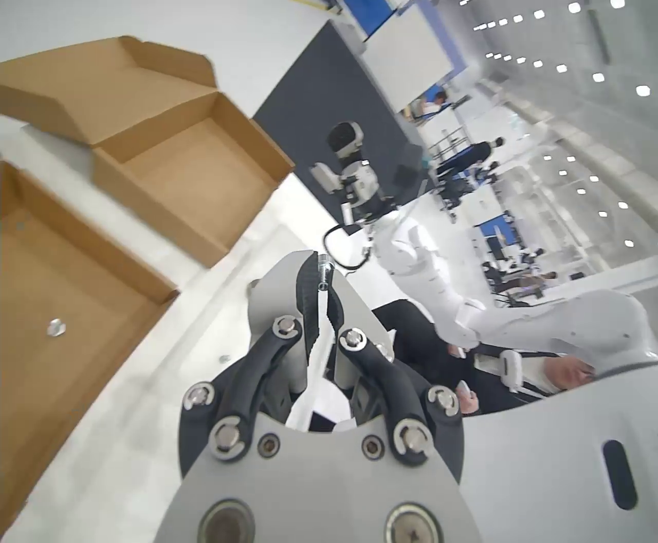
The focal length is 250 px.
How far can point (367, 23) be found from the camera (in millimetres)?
4518

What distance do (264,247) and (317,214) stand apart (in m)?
0.243

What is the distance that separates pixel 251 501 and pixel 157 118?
1.643 feet

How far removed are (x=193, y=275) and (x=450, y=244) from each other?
531.5 cm

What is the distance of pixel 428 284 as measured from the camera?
509 millimetres

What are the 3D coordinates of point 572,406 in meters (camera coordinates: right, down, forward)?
(0.347, 0.182, 0.308)

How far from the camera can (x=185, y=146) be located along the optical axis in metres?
0.463

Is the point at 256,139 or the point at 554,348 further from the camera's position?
the point at 256,139

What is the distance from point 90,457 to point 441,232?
522.7 cm

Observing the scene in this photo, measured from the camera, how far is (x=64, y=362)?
0.253 metres

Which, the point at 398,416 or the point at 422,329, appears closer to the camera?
the point at 398,416

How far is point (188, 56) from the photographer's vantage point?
18.10 inches

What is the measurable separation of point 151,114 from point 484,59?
321.50 inches

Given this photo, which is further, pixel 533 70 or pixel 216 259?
pixel 533 70

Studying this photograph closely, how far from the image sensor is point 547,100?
521.0cm

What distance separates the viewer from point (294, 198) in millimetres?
649

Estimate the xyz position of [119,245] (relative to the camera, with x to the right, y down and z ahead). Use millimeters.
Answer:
(-235, -34, 276)

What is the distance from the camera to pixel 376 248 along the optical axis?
0.485m

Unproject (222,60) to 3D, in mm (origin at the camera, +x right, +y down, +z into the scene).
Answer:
(-773, -1687, 1841)

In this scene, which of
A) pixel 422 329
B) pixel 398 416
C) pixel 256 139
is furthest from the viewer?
pixel 422 329

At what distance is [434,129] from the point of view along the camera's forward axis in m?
5.607

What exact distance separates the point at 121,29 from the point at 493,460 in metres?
2.390

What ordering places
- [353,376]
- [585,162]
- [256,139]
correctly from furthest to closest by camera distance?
[585,162], [256,139], [353,376]
